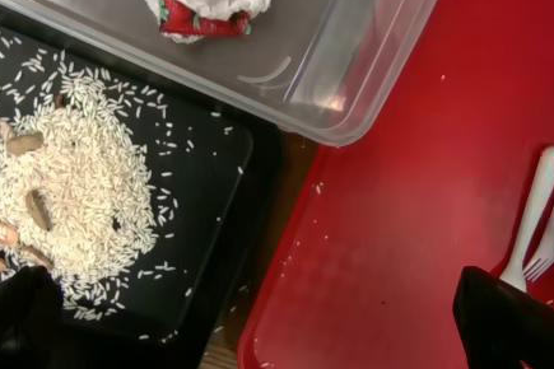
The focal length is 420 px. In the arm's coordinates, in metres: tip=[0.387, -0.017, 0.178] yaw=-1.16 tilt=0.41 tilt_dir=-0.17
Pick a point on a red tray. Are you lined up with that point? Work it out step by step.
Red tray: pixel (539, 51)
Where the gripper would land: (190, 161)
Error right in the image ≈ 0.277 m
Error up in the image ≈ 0.082 m
Image right, in the arm's axes = (cos(yaw), sin(yaw)) = (cos(-1.16), sin(-1.16)) = (0.399, -0.917)
Image up, in the arm's axes = (-sin(yaw), cos(yaw)) = (0.917, 0.399)
Move = error right × image right + error up × image up = 0.277 × (0.399, -0.917) + 0.082 × (0.917, 0.399) = (0.186, -0.221) m
New position = tip + move = (0.387, -0.017) + (0.186, -0.221) = (0.573, -0.238) m
Length of the move = √(0.186² + (-0.221)²) = 0.289 m
Lined up (within 0.02 m)? 0.289 ≥ 0.02, so no
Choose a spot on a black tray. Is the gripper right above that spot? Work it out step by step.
Black tray: pixel (227, 196)
Where the gripper would land: (190, 161)
Error right in the image ≈ 0.025 m
Error up in the image ≈ -0.025 m
Image right, in the arm's axes = (cos(yaw), sin(yaw)) = (cos(-1.16), sin(-1.16)) = (0.399, -0.917)
Image up, in the arm's axes = (-sin(yaw), cos(yaw)) = (0.917, 0.399)
Move = error right × image right + error up × image up = 0.025 × (0.399, -0.917) + (-0.025) × (0.917, 0.399) = (-0.013, -0.033) m
New position = tip + move = (0.387, -0.017) + (-0.013, -0.033) = (0.374, -0.050) m
Length of the move = √((-0.013)² + (-0.033)²) = 0.035 m
Lined up (within 0.02 m)? 0.035 ≥ 0.02, so no
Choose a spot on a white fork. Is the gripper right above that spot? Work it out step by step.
White fork: pixel (550, 248)
Where the gripper would land: (190, 161)
Error right in the image ≈ 0.301 m
Error up in the image ≈ -0.082 m
Image right, in the arm's axes = (cos(yaw), sin(yaw)) = (cos(-1.16), sin(-1.16)) = (0.399, -0.917)
Image up, in the arm's axes = (-sin(yaw), cos(yaw)) = (0.917, 0.399)
Move = error right × image right + error up × image up = 0.301 × (0.399, -0.917) + (-0.082) × (0.917, 0.399) = (0.045, -0.309) m
New position = tip + move = (0.387, -0.017) + (0.045, -0.309) = (0.432, -0.326) m
Length of the move = √(0.045² + (-0.309)²) = 0.312 m
Lined up (within 0.02 m)? 0.312 ≥ 0.02, so no
